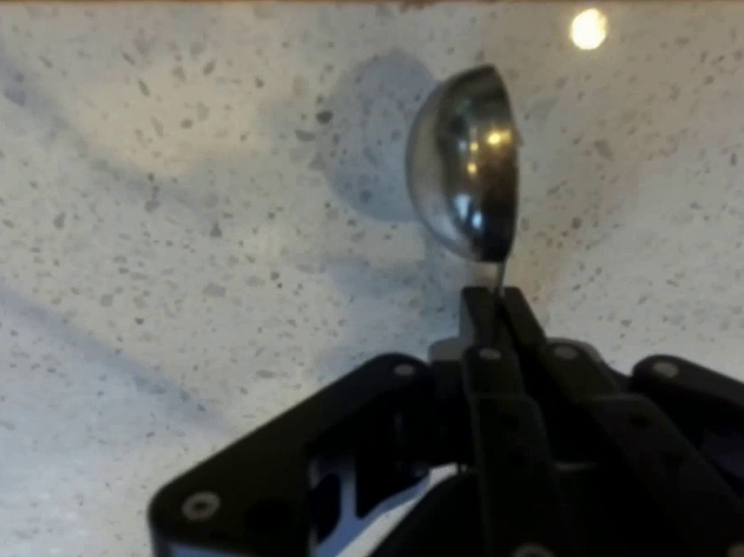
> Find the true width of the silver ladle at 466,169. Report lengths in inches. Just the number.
1.0
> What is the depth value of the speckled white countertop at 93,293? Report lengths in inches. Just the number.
5.9
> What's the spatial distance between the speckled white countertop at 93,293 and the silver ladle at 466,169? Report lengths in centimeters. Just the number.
9.6
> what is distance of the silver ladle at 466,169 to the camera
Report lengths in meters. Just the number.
0.130
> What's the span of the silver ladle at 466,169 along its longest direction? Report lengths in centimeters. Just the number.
4.2
